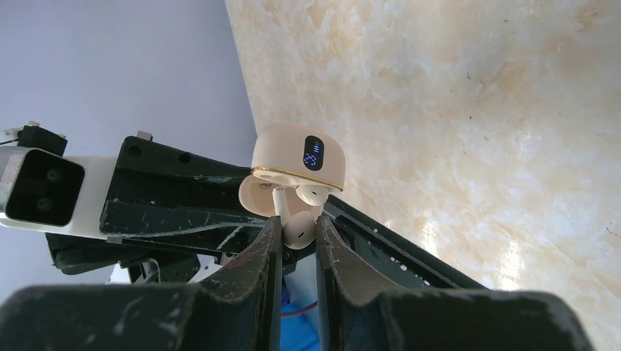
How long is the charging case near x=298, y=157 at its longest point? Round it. approximately 5 cm
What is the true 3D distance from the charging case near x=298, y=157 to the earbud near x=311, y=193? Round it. approximately 2 cm
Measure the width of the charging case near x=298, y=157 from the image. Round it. approximately 3 cm
